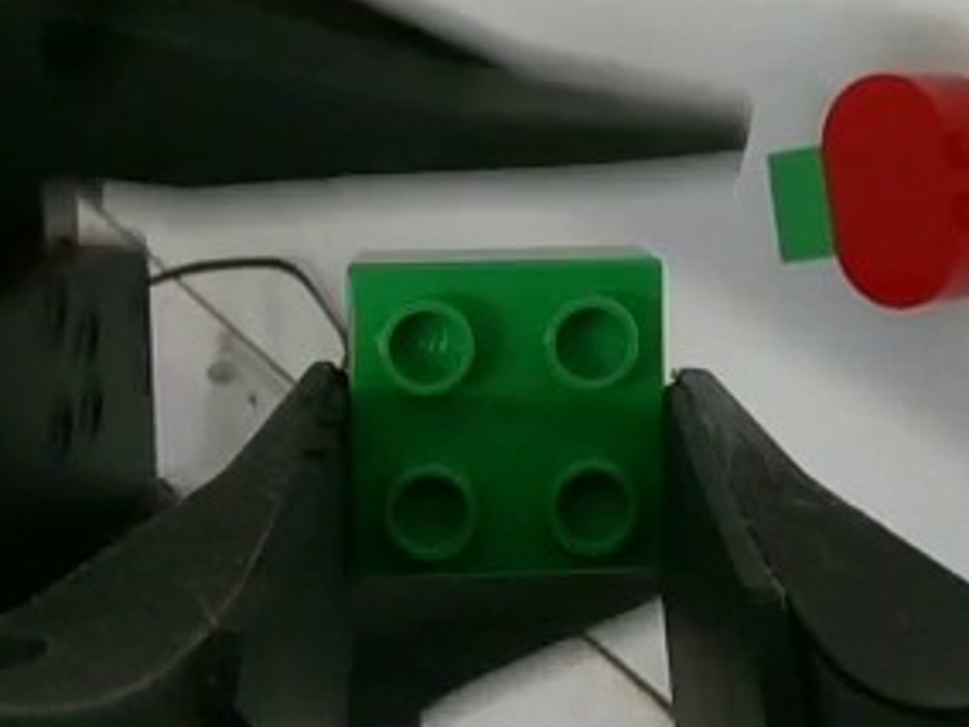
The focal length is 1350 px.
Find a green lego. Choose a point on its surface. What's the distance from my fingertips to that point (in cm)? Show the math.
Where the fingertips would meet: at (514, 397), depth: about 14.9 cm
Green lego: at (503, 373), depth: about 13.1 cm
Ahead = object depth - fingertip depth = 13.1 - 14.9 = -1.8 cm
Right of the fingertips: about -0.1 cm
Down from the fingertips: about -0.5 cm
Total distance = sqrt(ahead^2 + right^2 + down^2) = sqrt((-1.8)^2 + (-0.1)^2 + (-0.5)^2) = 1.9 cm
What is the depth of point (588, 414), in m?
0.13
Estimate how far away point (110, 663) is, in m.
0.07
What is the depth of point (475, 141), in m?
0.14
